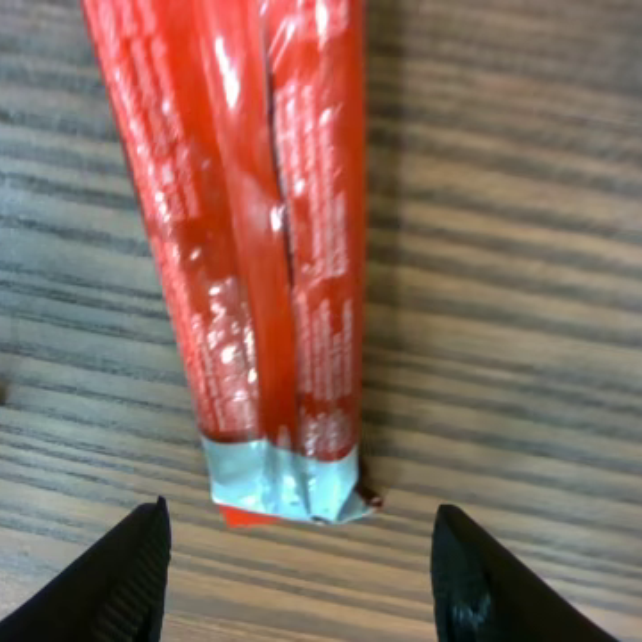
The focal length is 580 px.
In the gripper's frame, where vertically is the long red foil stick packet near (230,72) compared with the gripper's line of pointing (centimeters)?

Roughly 7.0 cm up.

